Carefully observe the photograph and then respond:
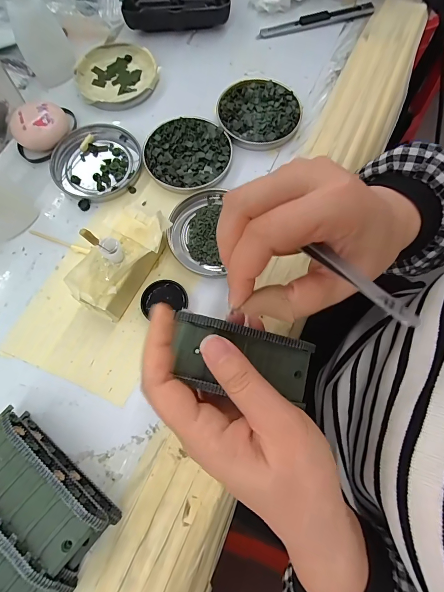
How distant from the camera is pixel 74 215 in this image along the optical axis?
284 millimetres

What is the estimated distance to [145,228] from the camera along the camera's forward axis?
0.242 m

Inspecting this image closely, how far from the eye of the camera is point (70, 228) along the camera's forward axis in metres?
0.279

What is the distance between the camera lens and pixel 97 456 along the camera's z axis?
0.739ft

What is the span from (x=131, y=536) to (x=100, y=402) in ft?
0.286

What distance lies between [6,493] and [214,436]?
136 millimetres

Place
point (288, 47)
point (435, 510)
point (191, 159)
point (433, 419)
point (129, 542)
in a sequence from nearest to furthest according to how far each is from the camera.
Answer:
point (435, 510)
point (433, 419)
point (129, 542)
point (191, 159)
point (288, 47)

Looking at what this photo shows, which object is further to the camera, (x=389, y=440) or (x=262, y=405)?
(x=389, y=440)

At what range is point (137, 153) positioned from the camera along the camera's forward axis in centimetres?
30.1

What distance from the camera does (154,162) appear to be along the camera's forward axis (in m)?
0.291

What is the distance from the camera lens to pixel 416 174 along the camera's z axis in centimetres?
21.7

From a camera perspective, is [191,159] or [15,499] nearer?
[15,499]

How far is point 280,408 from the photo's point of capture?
162 mm

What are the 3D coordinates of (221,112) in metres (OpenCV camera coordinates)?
(0.000, -0.173, 0.307)

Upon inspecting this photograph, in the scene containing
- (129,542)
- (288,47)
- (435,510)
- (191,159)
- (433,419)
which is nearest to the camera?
(435,510)

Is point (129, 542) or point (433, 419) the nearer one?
point (433, 419)

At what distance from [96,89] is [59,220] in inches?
5.96

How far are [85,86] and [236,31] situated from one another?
0.173m

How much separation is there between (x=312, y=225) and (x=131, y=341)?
16.6 cm

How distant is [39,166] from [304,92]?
26.9 centimetres

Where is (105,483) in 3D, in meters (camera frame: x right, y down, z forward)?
(-0.079, 0.127, 0.220)

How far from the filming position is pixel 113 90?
0.329m

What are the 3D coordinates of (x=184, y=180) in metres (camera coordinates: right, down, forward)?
(-0.034, -0.103, 0.288)
